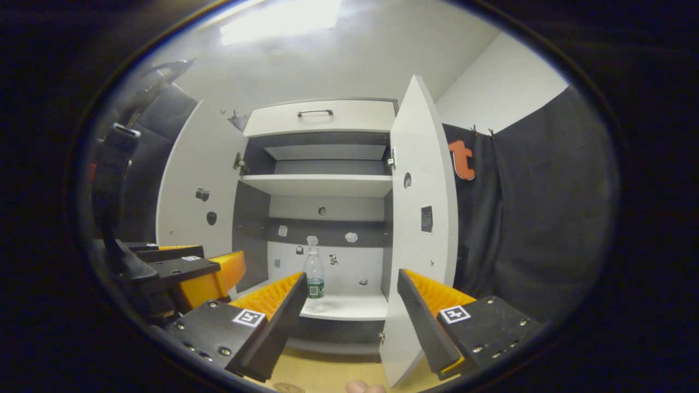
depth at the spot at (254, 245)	56.1 cm
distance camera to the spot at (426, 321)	6.7 cm
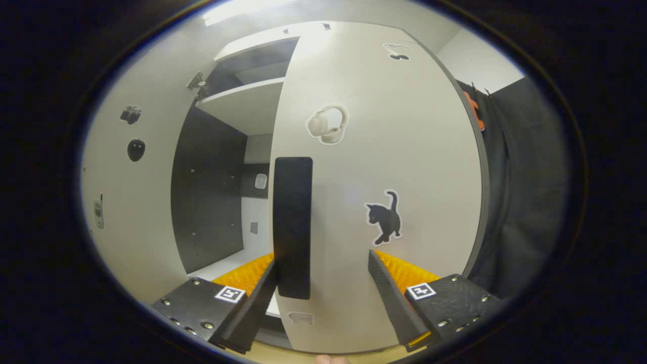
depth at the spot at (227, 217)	39.2 cm
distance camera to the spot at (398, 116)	14.6 cm
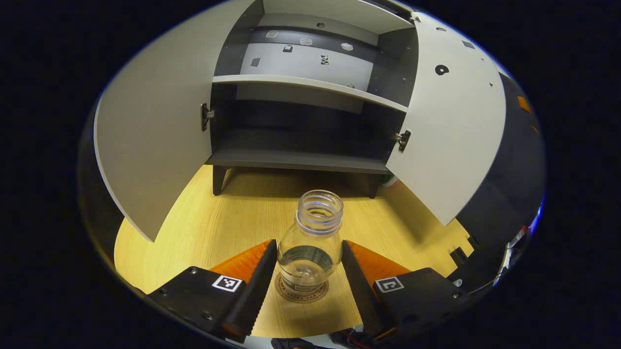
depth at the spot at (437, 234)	31.6 cm
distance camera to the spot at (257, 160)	30.3 cm
